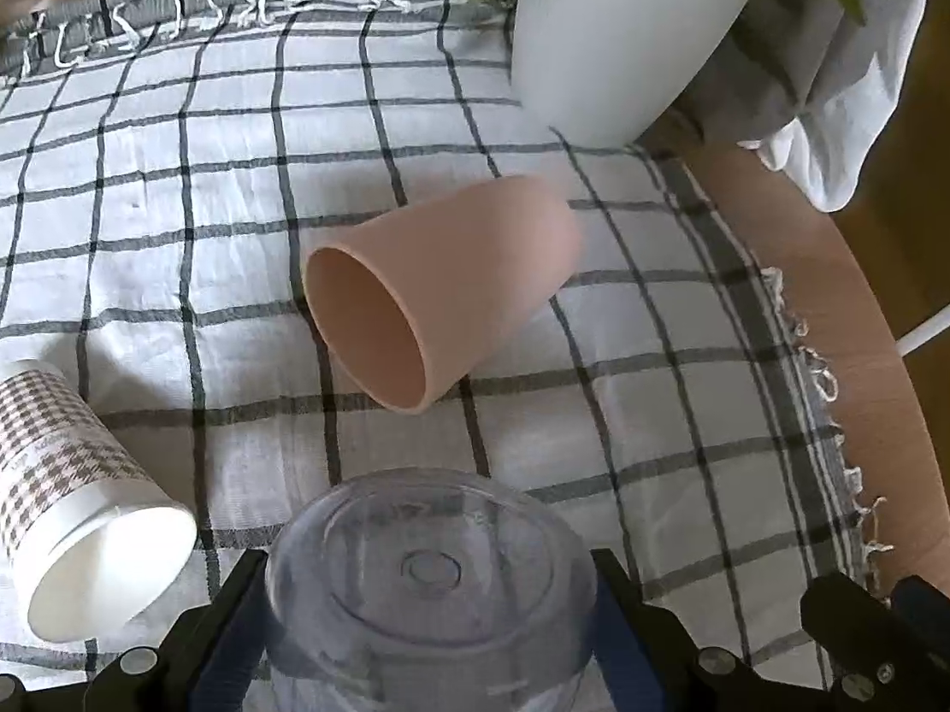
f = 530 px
If someone blew on the houndstooth paper cup at x=59, y=497 from the side facing away from the middle of the photo, which way would it drift in the image, right or left?
Answer: right
Splitting the photo down the middle, which half would be safe to throw away if the part of the checked cloth at x=116, y=215 is needed, right or left?
Answer: right
In standard image coordinates, where y grows downward, which of the pink cup at x=415, y=292 or the houndstooth paper cup at x=59, y=497 has the larger y value?
Answer: the houndstooth paper cup
With x increasing toward the image's left edge, which of the pink cup at x=415, y=292 or the houndstooth paper cup at x=59, y=497 has the smaller x?
Answer: the pink cup
